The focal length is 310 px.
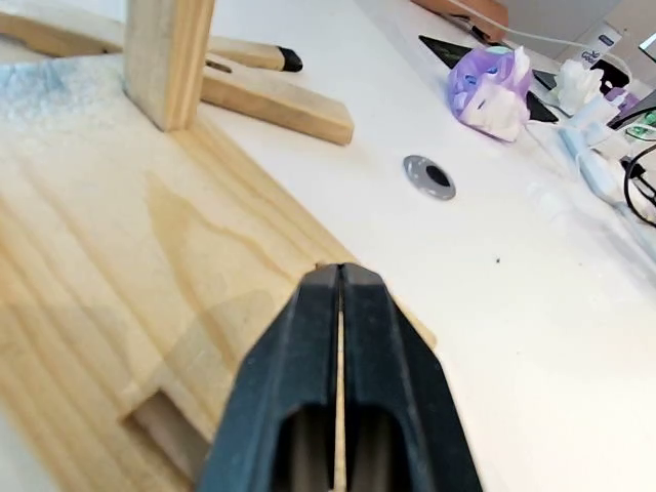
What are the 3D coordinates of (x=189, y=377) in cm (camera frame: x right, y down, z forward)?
(-4.9, 4.0, 10.8)

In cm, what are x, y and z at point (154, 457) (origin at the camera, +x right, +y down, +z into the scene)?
(-5.5, 6.0, 9.6)

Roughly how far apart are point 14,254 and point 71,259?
0.017 m

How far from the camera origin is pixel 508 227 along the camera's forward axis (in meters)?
0.295

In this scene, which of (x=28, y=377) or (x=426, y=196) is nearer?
(x=28, y=377)

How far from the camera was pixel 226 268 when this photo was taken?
13.4cm

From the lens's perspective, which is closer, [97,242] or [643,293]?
[97,242]

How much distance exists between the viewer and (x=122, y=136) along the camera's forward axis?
153 mm

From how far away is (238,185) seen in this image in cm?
16.7

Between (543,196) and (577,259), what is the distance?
95 mm

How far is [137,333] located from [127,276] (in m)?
0.023

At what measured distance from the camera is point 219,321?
119 millimetres

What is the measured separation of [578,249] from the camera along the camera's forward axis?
0.332 metres

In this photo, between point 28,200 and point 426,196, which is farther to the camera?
point 426,196

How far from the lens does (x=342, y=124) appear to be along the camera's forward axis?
0.239 m

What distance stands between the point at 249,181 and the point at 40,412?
0.416ft

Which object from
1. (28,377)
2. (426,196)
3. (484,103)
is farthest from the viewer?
(484,103)

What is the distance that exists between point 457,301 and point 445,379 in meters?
0.158

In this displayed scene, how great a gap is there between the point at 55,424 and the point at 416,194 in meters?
0.251

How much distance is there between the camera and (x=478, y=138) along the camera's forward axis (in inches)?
15.29

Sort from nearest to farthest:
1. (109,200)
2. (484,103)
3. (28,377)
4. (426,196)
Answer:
(28,377)
(109,200)
(426,196)
(484,103)

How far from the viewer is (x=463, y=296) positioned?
0.700 feet

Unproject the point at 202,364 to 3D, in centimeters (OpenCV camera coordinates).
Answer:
(-4.6, 3.6, 11.0)
